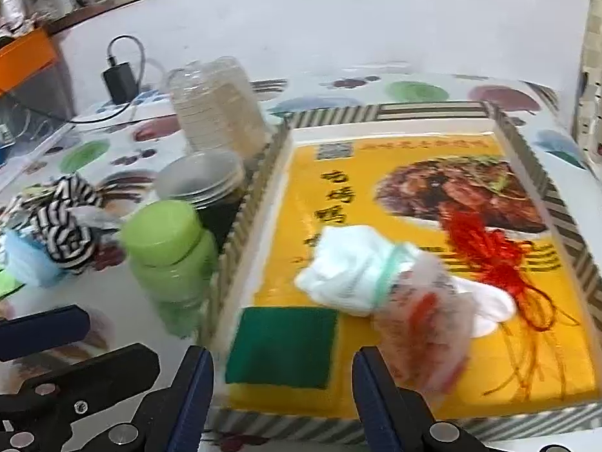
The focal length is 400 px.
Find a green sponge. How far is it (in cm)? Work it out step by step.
Location: (283, 349)
Endpoints: (232, 343), (332, 350)
Size in pixels = sqrt((332 - 232)^2 + (350 - 343)^2) = 100 px
True size: about 5.3 cm
Depth = focal length * true size / size in pixels = 400 * 5.3 / 100 = 21.2 cm
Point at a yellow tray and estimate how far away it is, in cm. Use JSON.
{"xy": [559, 214], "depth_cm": 22.3}
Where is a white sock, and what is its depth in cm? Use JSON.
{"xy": [346, 270], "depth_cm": 21.7}
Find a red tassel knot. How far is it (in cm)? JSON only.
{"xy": [495, 254], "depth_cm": 23.6}
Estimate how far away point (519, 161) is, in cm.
29.5
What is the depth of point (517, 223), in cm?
25.5
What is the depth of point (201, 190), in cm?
26.9
